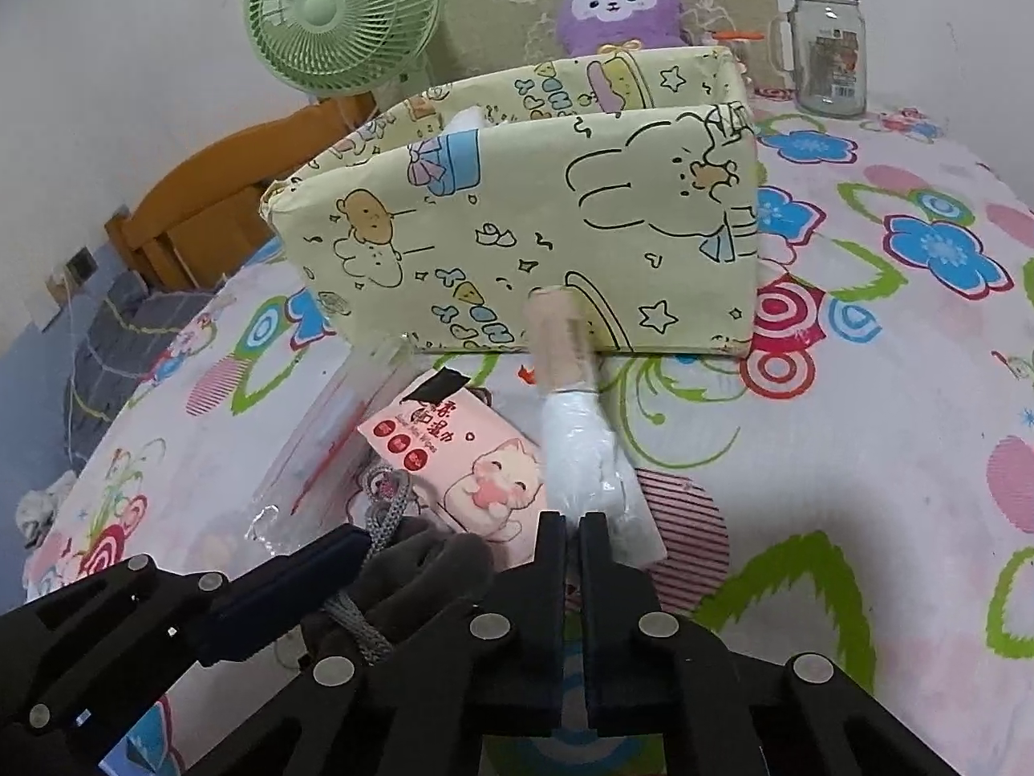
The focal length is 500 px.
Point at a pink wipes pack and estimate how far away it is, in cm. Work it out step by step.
Location: (472, 468)
Opposite edges: (429, 508), (509, 426)
Size in the image = sqrt((509 - 429)^2 + (508 - 426)^2) = 115 px
Actual size ≈ 3.9 cm
Distance = focal length * actual size / size in the image = 500 * 3.9 / 115 = 17.0 cm
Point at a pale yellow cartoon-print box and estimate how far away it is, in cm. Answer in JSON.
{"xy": [606, 177], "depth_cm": 13.7}
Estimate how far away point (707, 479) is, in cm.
15.1
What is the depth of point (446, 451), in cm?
16.2
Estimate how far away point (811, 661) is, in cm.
6.6
